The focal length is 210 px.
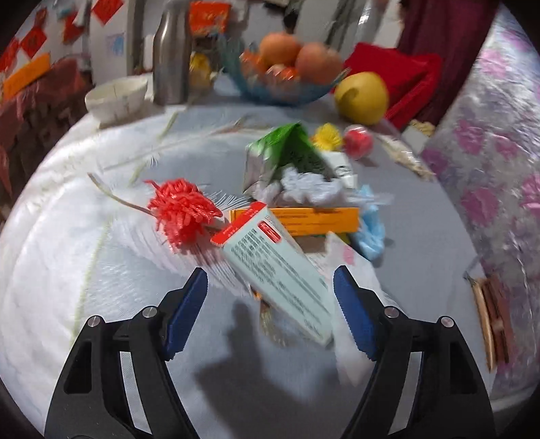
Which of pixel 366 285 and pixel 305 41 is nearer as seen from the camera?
pixel 366 285

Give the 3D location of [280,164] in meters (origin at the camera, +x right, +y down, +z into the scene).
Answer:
(0.009, -0.043, 0.162)

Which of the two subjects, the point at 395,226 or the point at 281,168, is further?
the point at 395,226

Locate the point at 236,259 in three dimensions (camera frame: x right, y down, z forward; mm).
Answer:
(-19, 23, 117)

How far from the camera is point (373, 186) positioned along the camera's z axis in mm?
277

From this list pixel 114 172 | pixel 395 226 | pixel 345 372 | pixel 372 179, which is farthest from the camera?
pixel 372 179

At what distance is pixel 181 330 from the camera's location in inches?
2.78

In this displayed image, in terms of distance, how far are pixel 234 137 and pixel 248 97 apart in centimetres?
15.9

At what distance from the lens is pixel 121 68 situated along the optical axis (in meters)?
1.29

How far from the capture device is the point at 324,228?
160mm

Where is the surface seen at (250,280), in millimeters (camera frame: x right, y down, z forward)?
(-11, 35, 117)

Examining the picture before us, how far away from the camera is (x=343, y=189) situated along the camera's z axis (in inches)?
6.32

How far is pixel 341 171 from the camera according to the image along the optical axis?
6.91 inches

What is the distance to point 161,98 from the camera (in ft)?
0.97

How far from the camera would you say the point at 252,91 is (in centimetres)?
34.4

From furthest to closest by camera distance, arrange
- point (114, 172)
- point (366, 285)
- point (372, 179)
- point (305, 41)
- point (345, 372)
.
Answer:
point (305, 41)
point (372, 179)
point (114, 172)
point (366, 285)
point (345, 372)

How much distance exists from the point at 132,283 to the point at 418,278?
0.29 m

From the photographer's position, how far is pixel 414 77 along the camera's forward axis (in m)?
0.51

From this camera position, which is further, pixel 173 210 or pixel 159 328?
pixel 173 210

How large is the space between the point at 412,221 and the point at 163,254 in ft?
1.01

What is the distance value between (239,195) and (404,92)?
2.681ft

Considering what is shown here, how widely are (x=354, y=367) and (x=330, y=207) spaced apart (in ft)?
0.42

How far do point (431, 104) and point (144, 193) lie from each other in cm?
84.3
